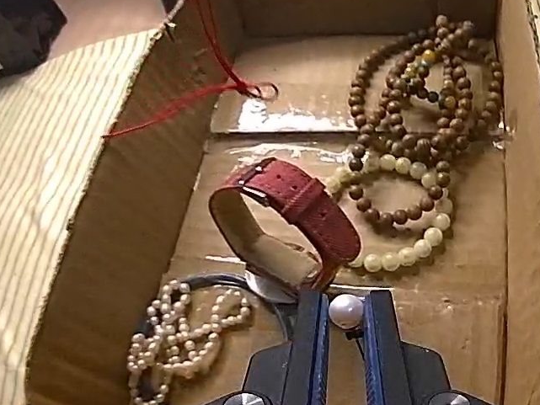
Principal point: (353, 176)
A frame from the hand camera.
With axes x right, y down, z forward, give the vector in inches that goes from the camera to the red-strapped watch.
-1.0, 0.2, 7.0
